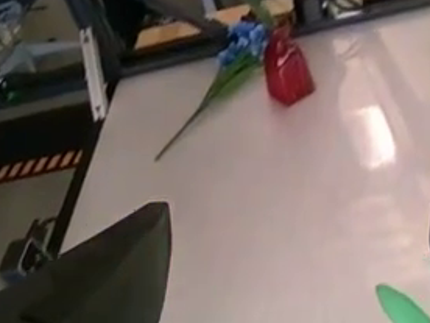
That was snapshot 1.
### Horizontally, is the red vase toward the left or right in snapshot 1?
right

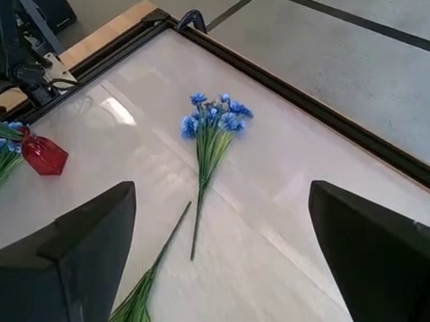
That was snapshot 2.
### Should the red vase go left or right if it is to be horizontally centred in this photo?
right

